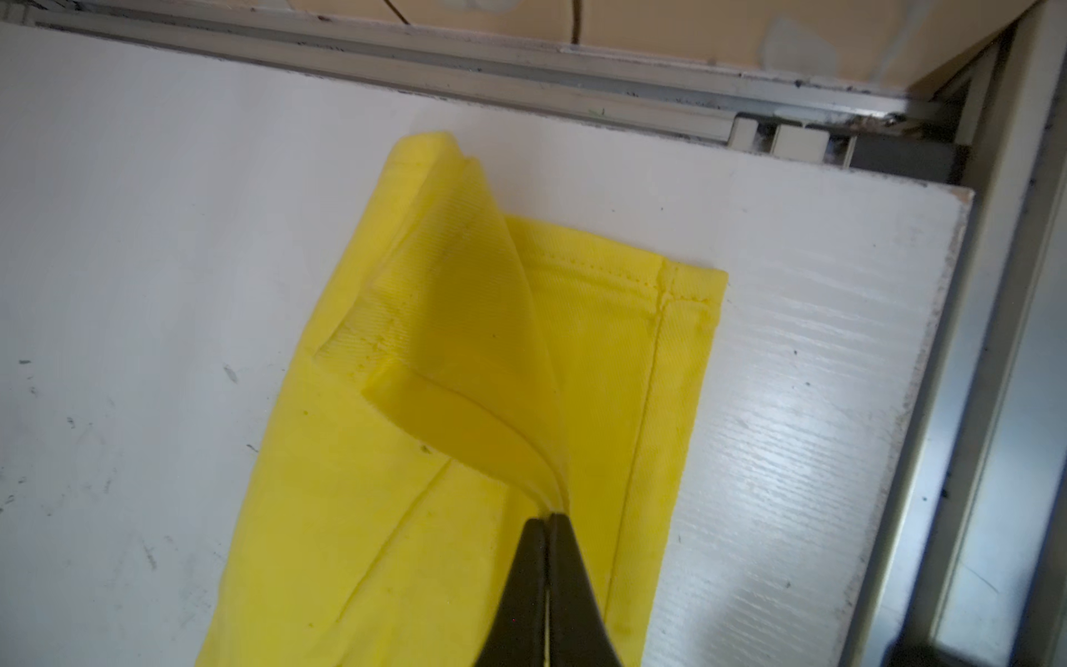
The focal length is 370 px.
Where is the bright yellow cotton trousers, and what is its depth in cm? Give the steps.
Location: (379, 543)
Opposite edges: (281, 388), (674, 501)
Span in pixels = √((674 − 281)² + (501 − 388)²) = 409 px
True span ≈ 20.2 cm
Depth = focal length × true span ÷ span in pixels = 370 × 20.2 ÷ 409 = 18.3 cm
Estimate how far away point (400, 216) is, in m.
0.188
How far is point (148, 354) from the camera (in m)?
0.240
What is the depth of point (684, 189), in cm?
16.8
